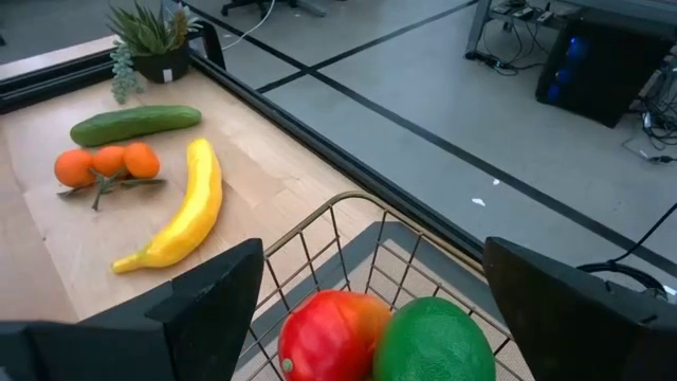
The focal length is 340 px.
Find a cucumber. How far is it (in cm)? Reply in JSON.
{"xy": [109, 127], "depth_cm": 45.1}
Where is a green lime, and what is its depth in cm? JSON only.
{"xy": [434, 348], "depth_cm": 17.3}
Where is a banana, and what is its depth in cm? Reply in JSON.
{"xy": [180, 238], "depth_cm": 33.0}
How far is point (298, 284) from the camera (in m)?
0.327
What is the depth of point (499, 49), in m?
2.513
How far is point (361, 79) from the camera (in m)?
2.241
